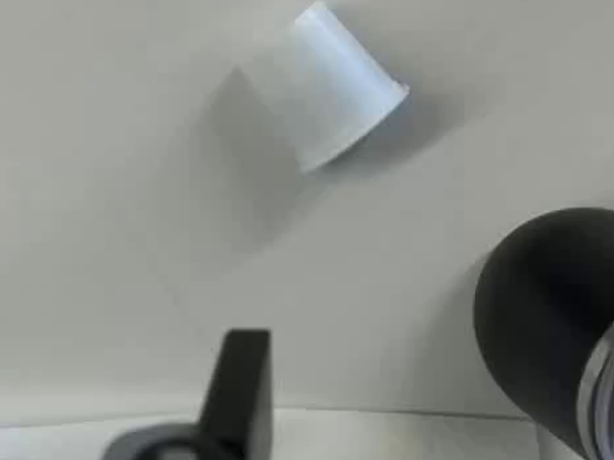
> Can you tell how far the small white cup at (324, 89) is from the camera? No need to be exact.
~34 cm
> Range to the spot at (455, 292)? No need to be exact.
~41 cm
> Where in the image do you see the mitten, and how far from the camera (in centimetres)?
I don't see the mitten anywhere in the frame.
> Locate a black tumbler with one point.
(577, 307)
